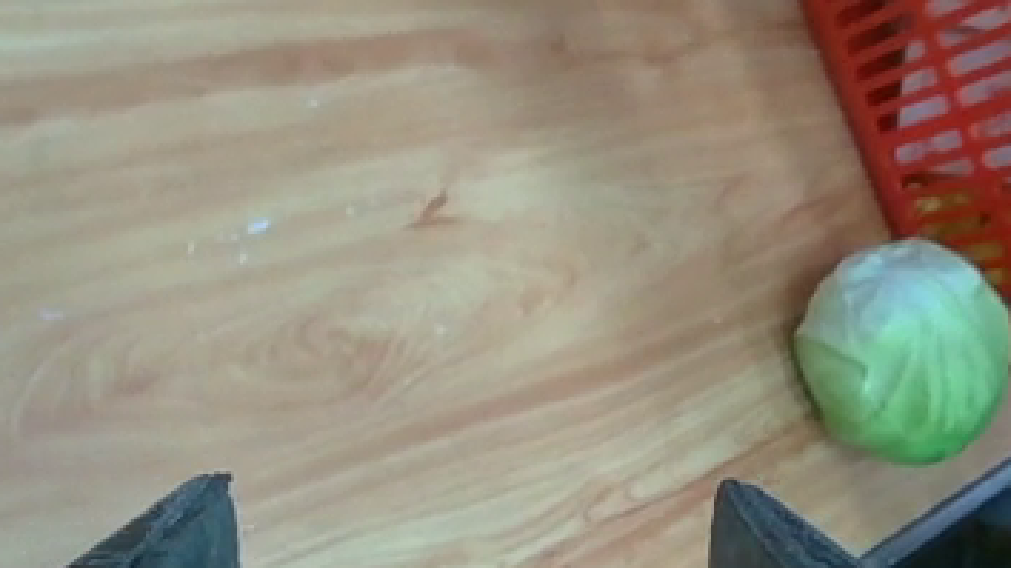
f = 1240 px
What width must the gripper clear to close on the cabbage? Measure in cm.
I'd put it at 9 cm.
